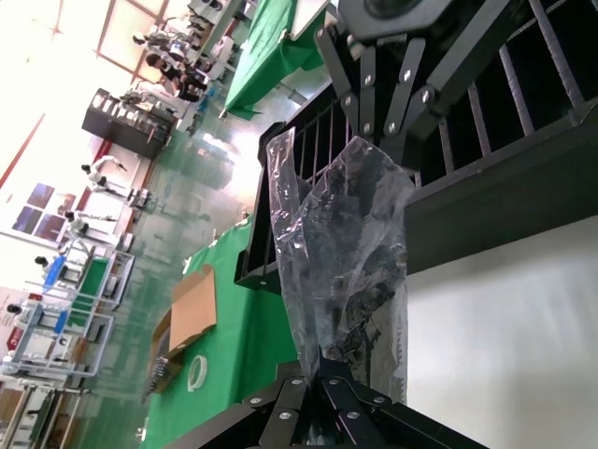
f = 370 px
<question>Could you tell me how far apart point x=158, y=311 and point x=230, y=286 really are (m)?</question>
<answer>3.60</answer>
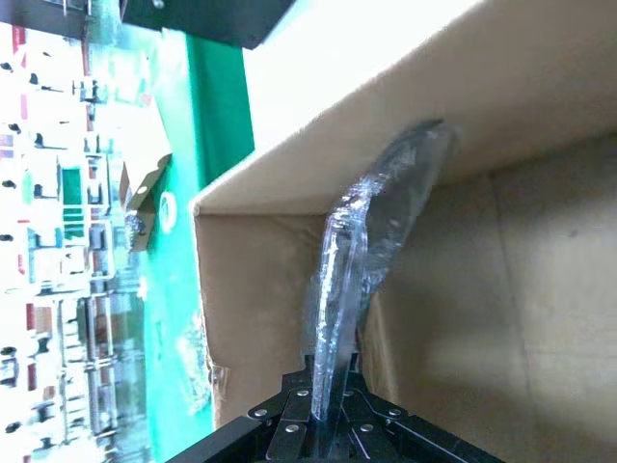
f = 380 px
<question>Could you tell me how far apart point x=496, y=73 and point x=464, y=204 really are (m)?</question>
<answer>0.16</answer>
